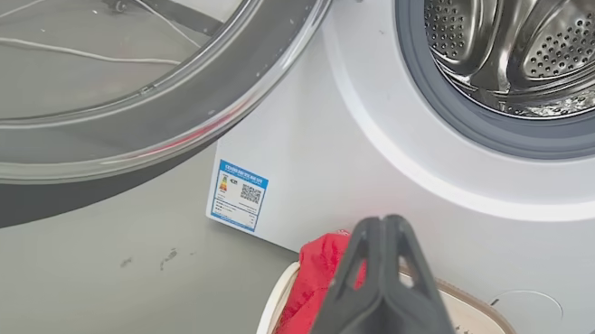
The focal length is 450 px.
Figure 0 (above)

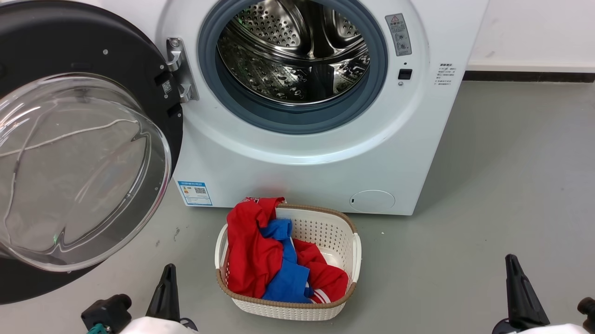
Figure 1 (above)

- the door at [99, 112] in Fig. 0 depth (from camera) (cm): 33
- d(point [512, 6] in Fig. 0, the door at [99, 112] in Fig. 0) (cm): 69
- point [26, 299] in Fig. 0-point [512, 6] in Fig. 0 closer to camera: point [26, 299] in Fig. 0
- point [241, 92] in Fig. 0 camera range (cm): 33
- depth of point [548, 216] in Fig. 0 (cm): 50
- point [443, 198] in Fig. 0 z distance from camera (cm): 53
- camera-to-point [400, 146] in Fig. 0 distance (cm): 53
